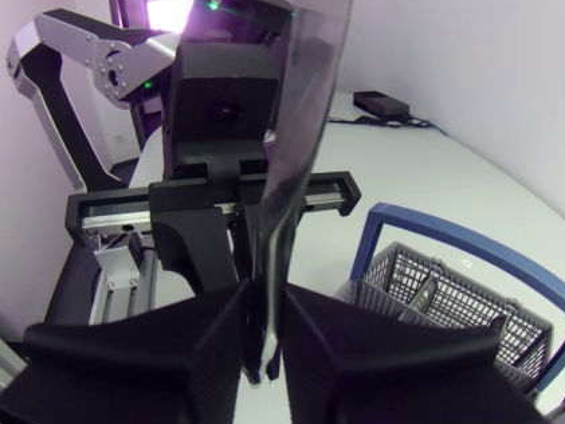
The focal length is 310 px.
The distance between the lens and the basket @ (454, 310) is 11.6 in.
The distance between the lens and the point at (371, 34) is 45.9 in.
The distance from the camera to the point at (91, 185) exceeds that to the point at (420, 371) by 12.0 in.
